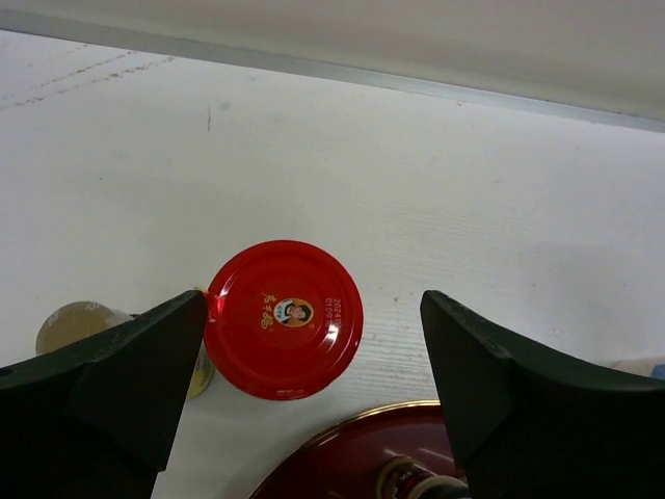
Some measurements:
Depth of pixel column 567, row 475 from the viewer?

2.5 inches

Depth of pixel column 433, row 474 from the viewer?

8.6 inches

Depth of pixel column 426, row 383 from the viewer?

11.5 inches

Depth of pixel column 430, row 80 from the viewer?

15.7 inches

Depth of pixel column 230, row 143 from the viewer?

13.4 inches

